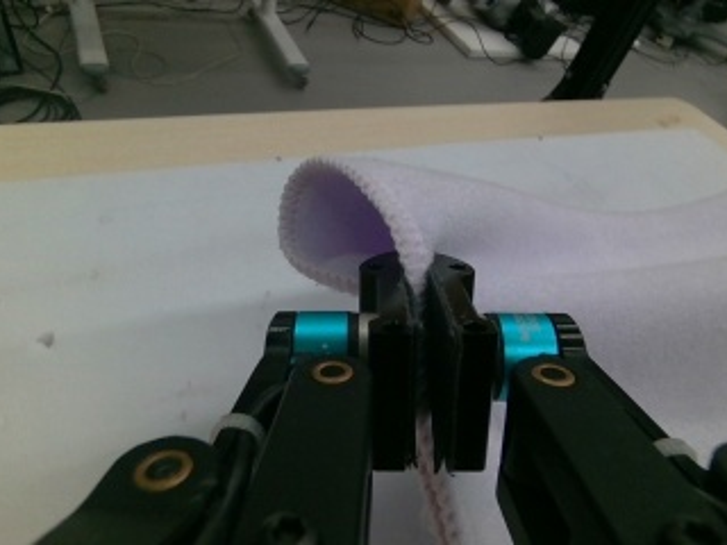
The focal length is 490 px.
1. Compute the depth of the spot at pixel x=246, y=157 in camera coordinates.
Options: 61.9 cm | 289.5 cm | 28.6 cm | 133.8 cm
28.6 cm
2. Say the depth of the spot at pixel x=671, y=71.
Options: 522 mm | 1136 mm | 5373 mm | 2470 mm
2470 mm
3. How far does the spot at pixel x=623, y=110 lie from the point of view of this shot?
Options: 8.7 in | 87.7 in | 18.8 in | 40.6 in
18.8 in
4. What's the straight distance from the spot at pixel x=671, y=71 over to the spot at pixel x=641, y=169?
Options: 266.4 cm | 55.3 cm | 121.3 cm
266.4 cm
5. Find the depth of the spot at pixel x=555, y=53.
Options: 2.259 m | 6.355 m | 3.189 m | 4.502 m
2.259 m
